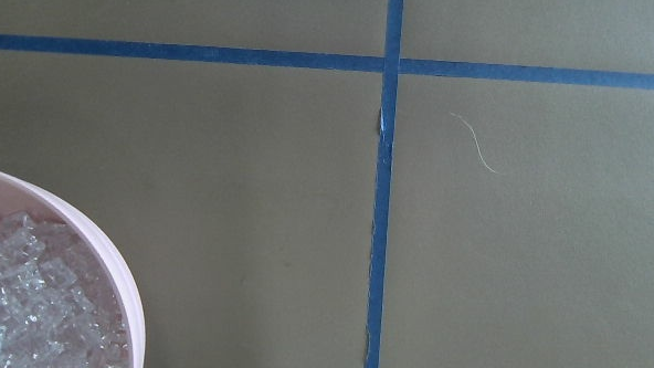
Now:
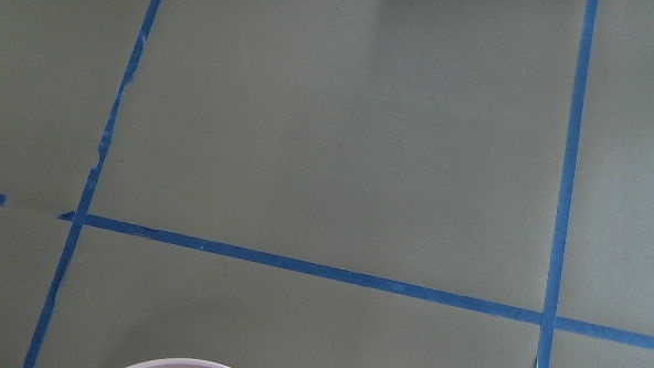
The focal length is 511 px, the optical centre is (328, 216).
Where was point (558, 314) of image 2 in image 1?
[402, 56]
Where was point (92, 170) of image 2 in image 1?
out of view
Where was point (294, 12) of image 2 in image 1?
out of view
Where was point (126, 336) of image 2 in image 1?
out of view
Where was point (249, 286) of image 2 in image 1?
[28, 82]
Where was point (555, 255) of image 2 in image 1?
out of view
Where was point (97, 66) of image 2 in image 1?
out of view
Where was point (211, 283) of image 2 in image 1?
out of view
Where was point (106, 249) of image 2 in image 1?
out of view
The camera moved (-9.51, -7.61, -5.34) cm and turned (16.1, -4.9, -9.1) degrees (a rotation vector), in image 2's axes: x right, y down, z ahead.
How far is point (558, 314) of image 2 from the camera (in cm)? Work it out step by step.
In image 1: (402, 56)
Lens distortion: small
Without the rotation = (402, 56) rotated by (-16.1, 4.9, 9.1) degrees = (456, 219)
Parallax in x = 456 - 558 = -102 px
Pixels from centre = 456 - 328 = 128 px
Depth = (focal length * move right - pixels from centre * move ahead) / parallax = (511 * (-9.51) - 128 * (-5.34)) / (-102) = (-4859.61 - (-683.52)) / (-102) = -4176.09 / (-102) = 40.9 cm
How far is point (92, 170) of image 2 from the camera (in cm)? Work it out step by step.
In image 1: out of view, so can't triangulate
Estimated depth: about 45.5 cm
